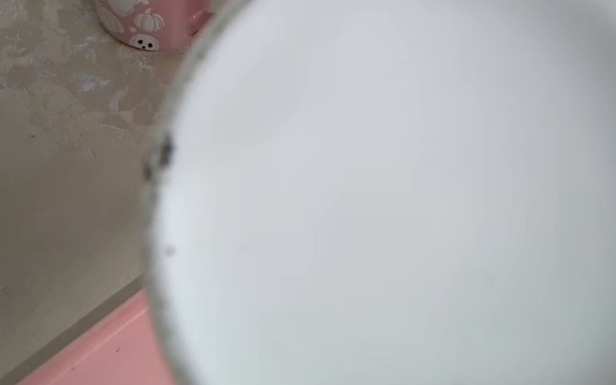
How far apart are pixel x=3, y=300 and pixel x=86, y=304 in real space, point to point (mm)? No need to be exact. Reply in plain English.
The real-world distance between pixel x=3, y=300 and pixel x=86, y=304 is approximately 43 millimetres.
Estimate how far from the lens pixel x=86, y=304 is. Give it in mm. No need to be exact. Reply in plain English.
The image puts pixel x=86, y=304 at a depth of 287 millimetres.
Find the depth of pixel x=93, y=302. Give it in mm. No need to be exact. Reply in plain English.
From the viewpoint of this photo, pixel x=93, y=302 is 289 millimetres away.
Along the viewing direction, how far away is pixel x=3, y=300 (mm)? No need to be exact. Reply in plain English.
The distance between the lens and pixel x=3, y=300 is 278 millimetres.
Pixel x=124, y=176 from pixel x=63, y=108, distance (mm)? No need to be exact. Reply in plain English.
A straight line from pixel x=124, y=176 to pixel x=63, y=108 would be 64 millimetres long.
What distance is pixel x=63, y=108 from the camera at (mm)? No need to be exact. Reply in plain English.
In this image, the depth of pixel x=63, y=108 is roughly 326 millimetres.
Looking at this photo, what's the depth of pixel x=124, y=176 (mm)? No need to be exact. Reply in plain English.
The estimated depth of pixel x=124, y=176 from the camera is 319 millimetres.
Are the camera and pixel x=116, y=236 less than 800 millimetres apart? (Y/N)
Y
